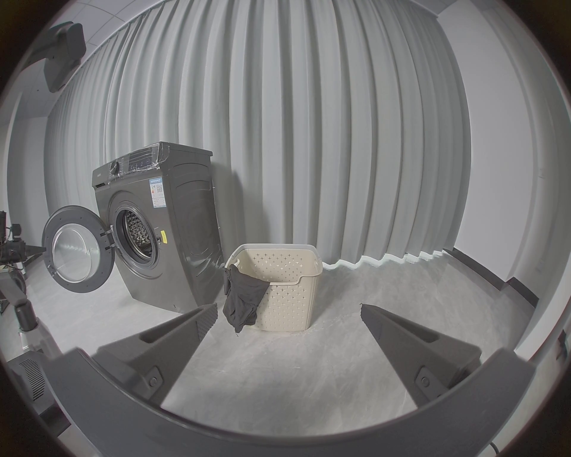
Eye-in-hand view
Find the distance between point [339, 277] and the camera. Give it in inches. 41.6 in
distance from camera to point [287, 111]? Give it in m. 0.829 m
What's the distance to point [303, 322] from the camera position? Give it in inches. 24.7 in
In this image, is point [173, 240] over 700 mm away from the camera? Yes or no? no
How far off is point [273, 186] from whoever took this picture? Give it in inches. 39.9 in
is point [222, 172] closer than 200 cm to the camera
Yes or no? yes
